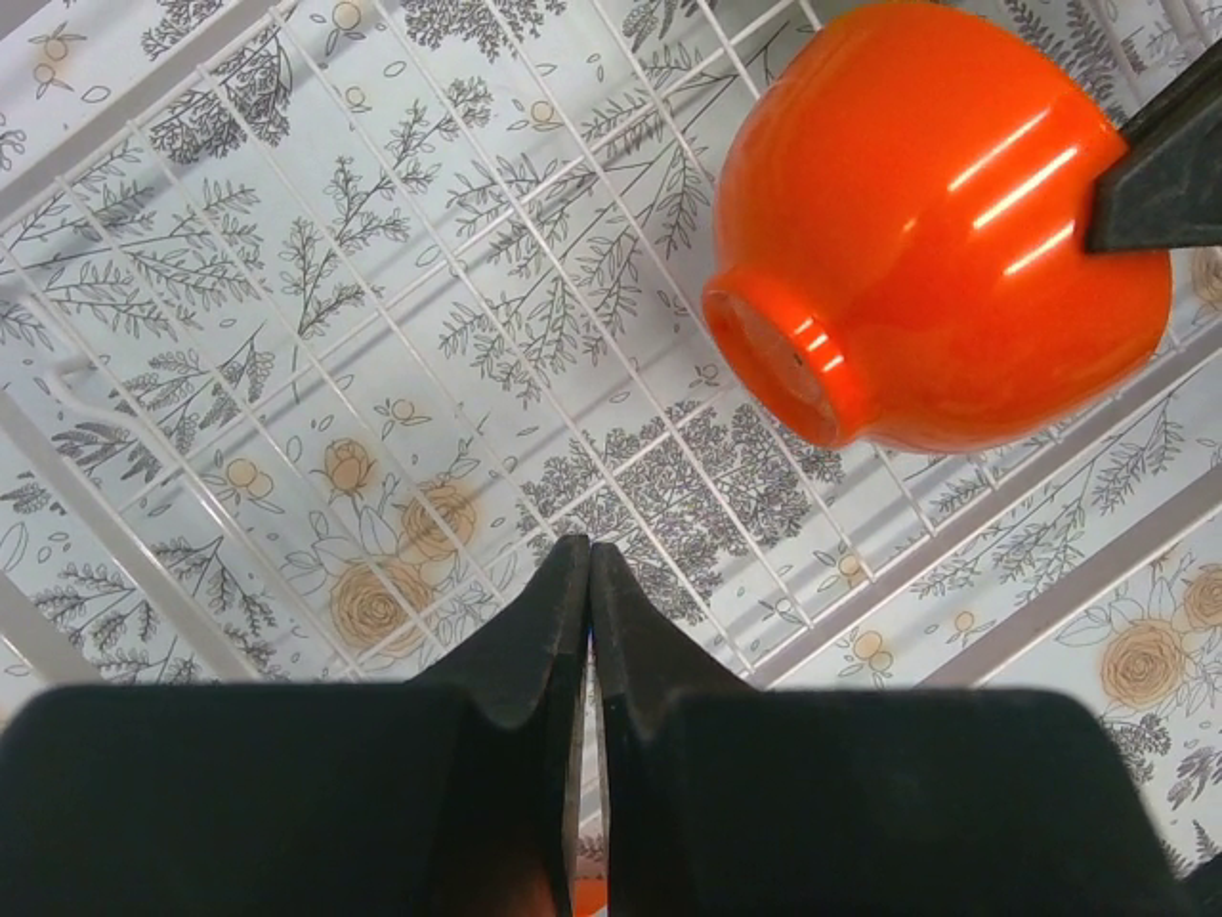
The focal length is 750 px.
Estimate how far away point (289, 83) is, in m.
0.25
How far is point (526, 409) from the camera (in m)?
0.28
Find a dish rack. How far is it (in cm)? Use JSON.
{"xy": [388, 438], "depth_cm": 27.8}
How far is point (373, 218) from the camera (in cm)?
26.4
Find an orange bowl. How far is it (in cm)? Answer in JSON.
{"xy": [909, 295], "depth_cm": 14.4}
